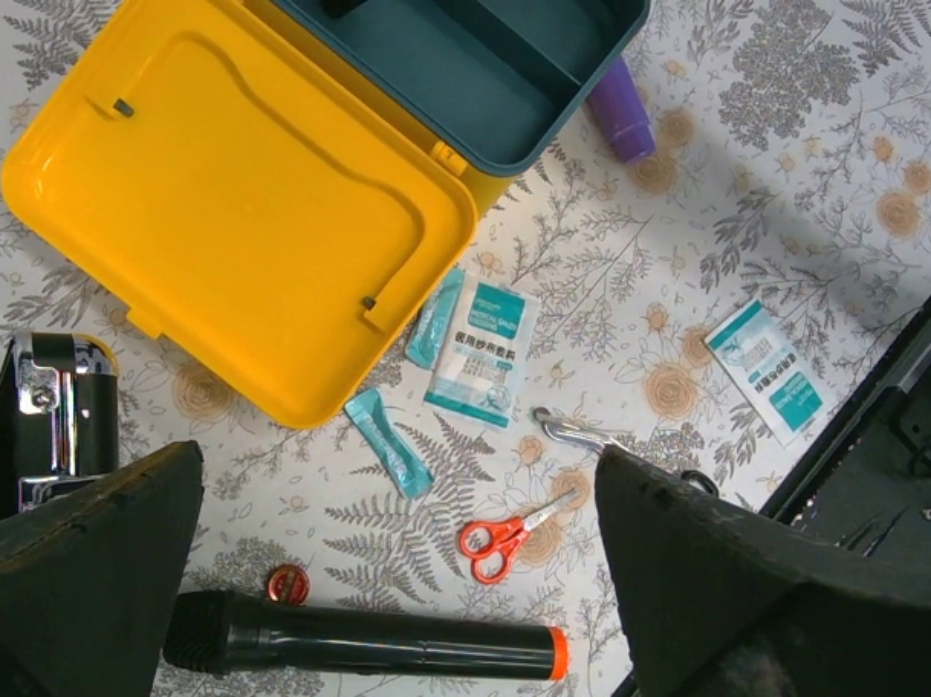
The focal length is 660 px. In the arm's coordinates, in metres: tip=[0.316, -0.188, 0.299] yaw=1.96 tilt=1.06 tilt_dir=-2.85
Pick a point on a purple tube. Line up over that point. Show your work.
Purple tube: pixel (612, 100)
Where the gripper would land: (324, 481)
Gap right in the image ~ 0.199 m
Gap up in the image ~ 0.272 m
Image right, in the arm's axes = (cos(yaw), sin(yaw)) = (cos(1.96), sin(1.96)) = (-0.379, 0.925)
Image up, in the arm's axes = (-sin(yaw), cos(yaw)) = (-0.925, -0.379)
Move = gap right * image right + gap up * image up = 0.199 * (-0.379, 0.925) + 0.272 * (-0.925, -0.379) = (-0.327, 0.081) m
Target = tip + move = (0.316, -0.188) + (-0.327, 0.081) = (-0.011, -0.107) m
Length of the move = sqrt((-0.327)**2 + 0.081**2) = 0.337 m
Lined up already (within 0.02 m)? 0.337 >= 0.02, so no
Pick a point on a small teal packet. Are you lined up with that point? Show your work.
Small teal packet: pixel (373, 421)
Where the gripper would land: (324, 481)
Gap right in the image ~ 0.032 m
Gap up in the image ~ 0.040 m
Image right, in the arm's axes = (cos(yaw), sin(yaw)) = (cos(1.96), sin(1.96)) = (-0.379, 0.925)
Image up, in the arm's axes = (-sin(yaw), cos(yaw)) = (-0.925, -0.379)
Move = gap right * image right + gap up * image up = 0.032 * (-0.379, 0.925) + 0.040 * (-0.925, -0.379) = (-0.049, 0.014) m
Target = tip + move = (0.316, -0.188) + (-0.049, 0.014) = (0.267, -0.174) m
Length of the move = sqrt((-0.049)**2 + 0.014**2) = 0.051 m
Lined up (within 0.02 m)? 0.051 >= 0.02, so no
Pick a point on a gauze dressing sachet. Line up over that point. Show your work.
Gauze dressing sachet: pixel (477, 378)
Where the gripper would land: (324, 481)
Gap right in the image ~ 0.102 m
Gap up in the image ~ 0.070 m
Image right, in the arm's axes = (cos(yaw), sin(yaw)) = (cos(1.96), sin(1.96)) = (-0.379, 0.925)
Image up, in the arm's axes = (-sin(yaw), cos(yaw)) = (-0.925, -0.379)
Move = gap right * image right + gap up * image up = 0.102 * (-0.379, 0.925) + 0.070 * (-0.925, -0.379) = (-0.103, 0.068) m
Target = tip + move = (0.316, -0.188) + (-0.103, 0.068) = (0.213, -0.120) m
Length of the move = sqrt((-0.103)**2 + 0.068**2) = 0.123 m
Lined up already (within 0.02 m)? 0.123 >= 0.02, so no
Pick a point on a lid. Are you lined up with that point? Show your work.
Lid: pixel (207, 175)
Where the gripper would land: (324, 481)
Gap right in the image ~ -0.072 m
Gap up in the image ~ 0.165 m
Image right, in the arm's axes = (cos(yaw), sin(yaw)) = (cos(1.96), sin(1.96)) = (-0.379, 0.925)
Image up, in the arm's axes = (-sin(yaw), cos(yaw)) = (-0.925, -0.379)
Move = gap right * image right + gap up * image up = -0.072 * (-0.379, 0.925) + 0.165 * (-0.925, -0.379) = (-0.125, -0.129) m
Target = tip + move = (0.316, -0.188) + (-0.125, -0.129) = (0.191, -0.317) m
Length of the move = sqrt((-0.125)**2 + (-0.129)**2) = 0.180 m
Lined up (within 0.02 m)? 0.180 >= 0.02, so no
